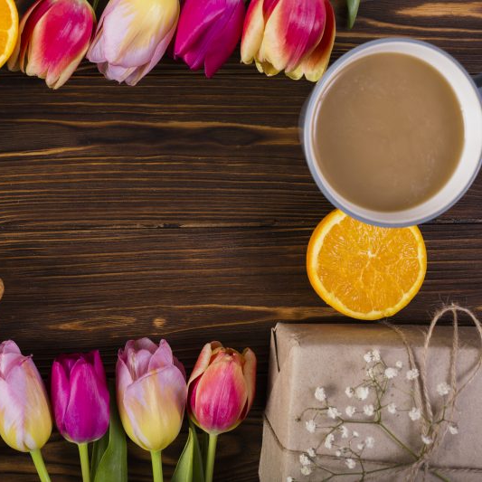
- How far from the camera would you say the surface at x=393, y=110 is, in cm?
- 54.0 cm
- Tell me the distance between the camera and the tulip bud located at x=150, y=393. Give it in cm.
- 57.3 cm
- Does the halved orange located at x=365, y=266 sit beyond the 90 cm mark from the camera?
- no
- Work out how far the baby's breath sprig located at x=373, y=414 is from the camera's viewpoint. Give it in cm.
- 57.5 cm
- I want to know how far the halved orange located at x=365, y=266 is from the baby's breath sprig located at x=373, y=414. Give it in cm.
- 8.8 cm
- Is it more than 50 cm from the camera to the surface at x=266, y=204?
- yes
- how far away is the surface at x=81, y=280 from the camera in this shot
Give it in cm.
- 62.3 cm
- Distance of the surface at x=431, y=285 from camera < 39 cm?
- no
